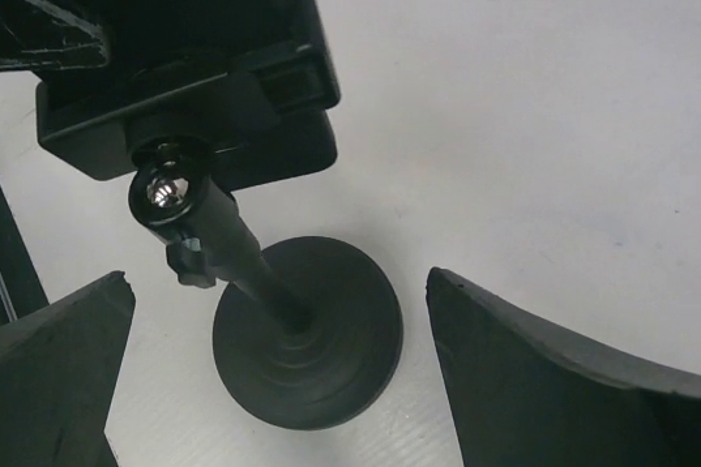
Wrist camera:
the stand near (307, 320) z-depth: 0.284 m
side offset from the gripper to the stand: right 0.014 m
